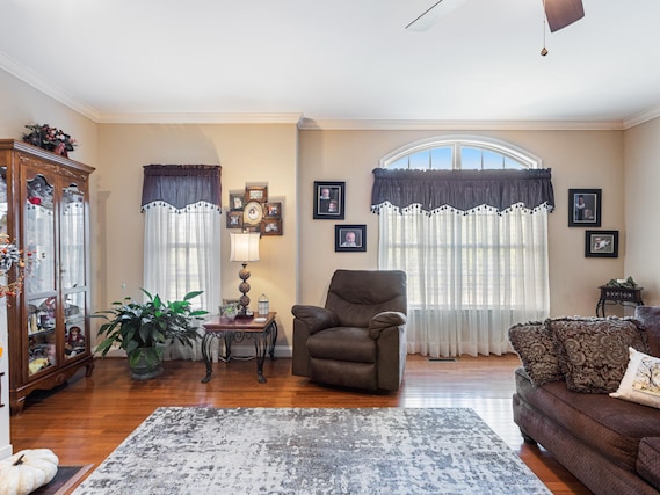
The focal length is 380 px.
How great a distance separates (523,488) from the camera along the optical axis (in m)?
1.62

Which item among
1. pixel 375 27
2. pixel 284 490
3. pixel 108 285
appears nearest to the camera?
pixel 284 490

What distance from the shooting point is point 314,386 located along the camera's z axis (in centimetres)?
333

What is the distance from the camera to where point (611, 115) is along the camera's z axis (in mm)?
4186

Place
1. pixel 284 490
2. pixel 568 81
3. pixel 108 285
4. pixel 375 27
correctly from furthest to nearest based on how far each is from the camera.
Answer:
pixel 108 285 → pixel 568 81 → pixel 375 27 → pixel 284 490

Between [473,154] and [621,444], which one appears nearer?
[621,444]

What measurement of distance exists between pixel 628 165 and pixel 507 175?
1.40 metres

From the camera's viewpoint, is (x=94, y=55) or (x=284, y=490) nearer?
(x=284, y=490)

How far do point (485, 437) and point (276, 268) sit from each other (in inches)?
104

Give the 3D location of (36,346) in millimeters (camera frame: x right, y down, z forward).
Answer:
(-2319, 779, 2935)

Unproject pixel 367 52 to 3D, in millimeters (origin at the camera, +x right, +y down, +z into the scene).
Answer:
(278, -1467, 2834)

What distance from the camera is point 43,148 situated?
3060 mm

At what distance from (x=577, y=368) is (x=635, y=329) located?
499 millimetres

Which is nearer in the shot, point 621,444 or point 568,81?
point 621,444

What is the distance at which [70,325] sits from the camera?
10.9ft

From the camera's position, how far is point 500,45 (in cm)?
275

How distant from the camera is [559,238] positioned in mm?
4414

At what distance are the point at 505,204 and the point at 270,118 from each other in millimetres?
2811

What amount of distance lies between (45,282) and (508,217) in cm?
459

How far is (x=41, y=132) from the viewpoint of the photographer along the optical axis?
10.2 feet

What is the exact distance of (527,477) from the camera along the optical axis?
1.71m

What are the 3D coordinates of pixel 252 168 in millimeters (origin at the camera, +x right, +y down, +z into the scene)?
(-861, -871, 4140)

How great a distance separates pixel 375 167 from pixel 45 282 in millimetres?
3379
